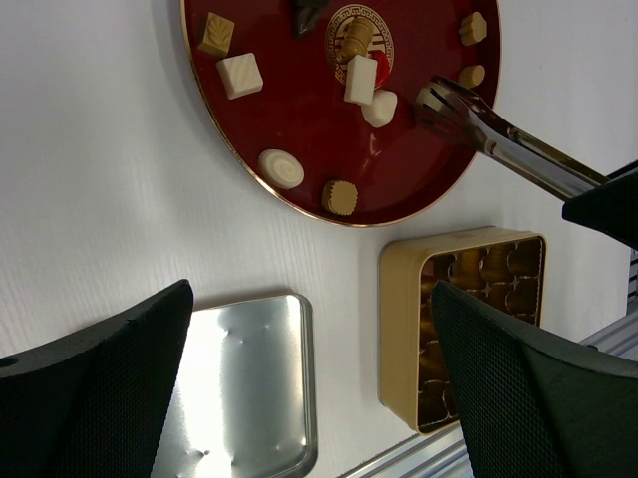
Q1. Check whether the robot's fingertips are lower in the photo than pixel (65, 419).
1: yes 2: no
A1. 2: no

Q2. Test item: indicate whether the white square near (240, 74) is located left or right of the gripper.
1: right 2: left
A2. 2: left

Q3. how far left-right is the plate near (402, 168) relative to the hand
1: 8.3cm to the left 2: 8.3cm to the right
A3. 2: 8.3cm to the right

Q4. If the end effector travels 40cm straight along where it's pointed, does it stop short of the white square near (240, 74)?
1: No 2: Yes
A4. 1: No

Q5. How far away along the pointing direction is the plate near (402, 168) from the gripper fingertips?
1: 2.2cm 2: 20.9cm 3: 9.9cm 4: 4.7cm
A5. 2: 20.9cm

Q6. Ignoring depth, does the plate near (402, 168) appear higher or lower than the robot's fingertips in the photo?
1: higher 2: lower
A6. 1: higher

